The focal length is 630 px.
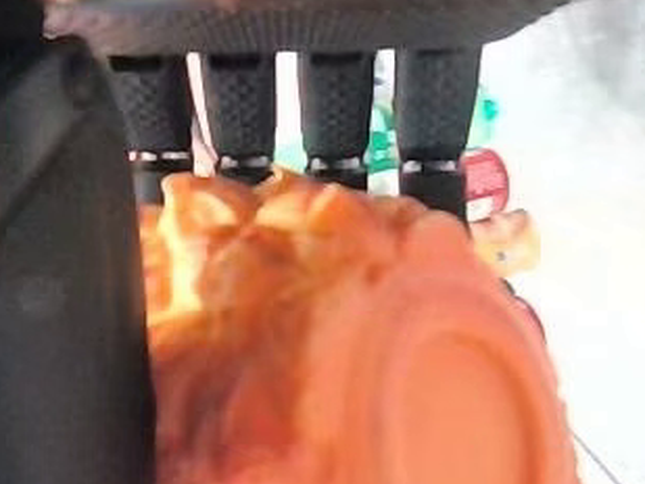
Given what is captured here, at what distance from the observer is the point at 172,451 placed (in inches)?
2.87

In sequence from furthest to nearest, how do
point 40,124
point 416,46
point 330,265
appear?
point 416,46 → point 330,265 → point 40,124

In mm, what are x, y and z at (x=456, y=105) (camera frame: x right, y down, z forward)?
(30, -31, 144)

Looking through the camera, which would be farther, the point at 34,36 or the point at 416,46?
the point at 416,46

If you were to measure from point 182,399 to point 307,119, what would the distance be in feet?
0.273

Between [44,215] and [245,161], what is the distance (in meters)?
0.079

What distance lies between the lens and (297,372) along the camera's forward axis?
75mm

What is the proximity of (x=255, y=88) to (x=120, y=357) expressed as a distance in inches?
2.66

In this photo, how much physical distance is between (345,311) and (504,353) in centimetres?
2.8

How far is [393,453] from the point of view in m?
0.079

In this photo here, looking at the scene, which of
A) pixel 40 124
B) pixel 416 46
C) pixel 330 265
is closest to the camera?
pixel 40 124

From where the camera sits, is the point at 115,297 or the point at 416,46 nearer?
the point at 115,297

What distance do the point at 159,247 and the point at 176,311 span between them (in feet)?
0.054

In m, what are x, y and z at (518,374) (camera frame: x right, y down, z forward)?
(0.028, 0.019, 0.095)

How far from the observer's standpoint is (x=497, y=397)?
93mm

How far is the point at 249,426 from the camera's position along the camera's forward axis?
72 mm

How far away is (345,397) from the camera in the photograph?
7.6 cm

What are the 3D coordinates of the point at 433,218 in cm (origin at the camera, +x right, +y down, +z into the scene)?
(1.7, -0.4, 9.8)

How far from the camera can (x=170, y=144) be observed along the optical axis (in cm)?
12.5

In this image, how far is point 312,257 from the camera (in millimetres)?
84

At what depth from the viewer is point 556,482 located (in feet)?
0.317

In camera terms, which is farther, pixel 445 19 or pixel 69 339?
pixel 445 19
